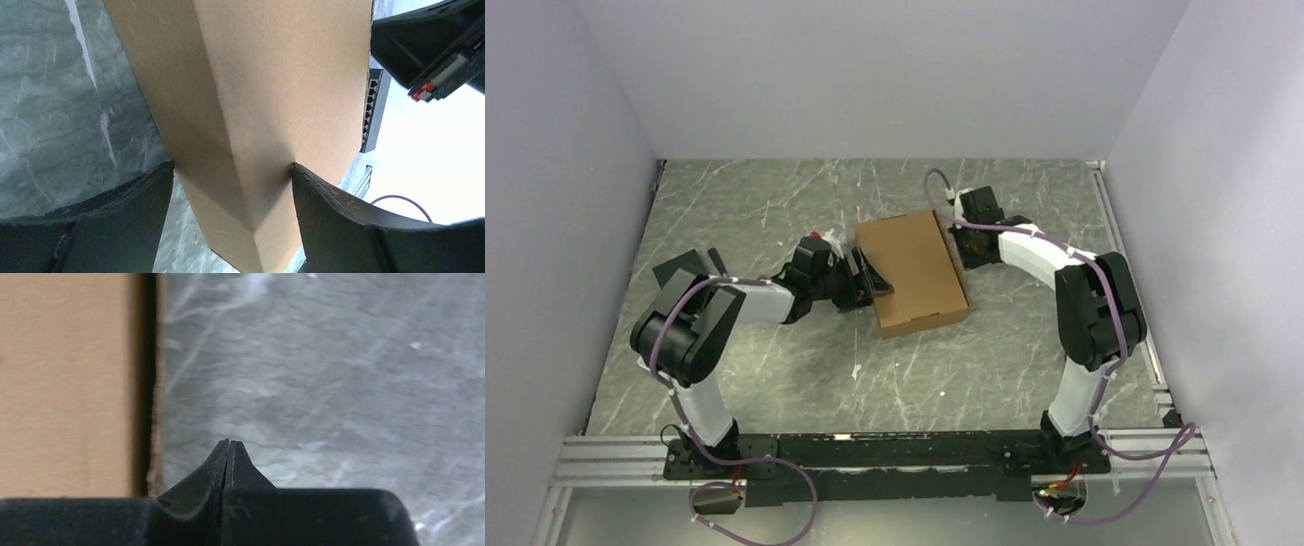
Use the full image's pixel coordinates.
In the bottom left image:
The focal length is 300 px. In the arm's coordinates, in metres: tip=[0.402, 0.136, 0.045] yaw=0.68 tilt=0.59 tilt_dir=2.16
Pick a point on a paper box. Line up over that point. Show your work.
Paper box: at (34, 369)
Where the gripper would land: (229, 423)
Error right in the picture ≈ -0.107 m
Error up in the picture ≈ 0.034 m
Picture right, in the arm's axes = (cos(yaw), sin(yaw)) = (cos(0.68), sin(0.68)) = (0.778, 0.629)
Picture up, in the arm's axes = (-sin(yaw), cos(yaw)) = (-0.629, 0.778)
Move = error right × picture right + error up × picture up = -0.107 × (0.778, 0.629) + 0.034 × (-0.629, 0.778) = (-0.105, -0.041) m
Goal = tip + move = (0.402, 0.136) + (-0.105, -0.041) = (0.297, 0.095) m
Distance to move = √((-0.105)² + (-0.041)²) = 0.113 m
Lined up before the move (within 0.02 m)? 0.113 ≥ 0.02, so no
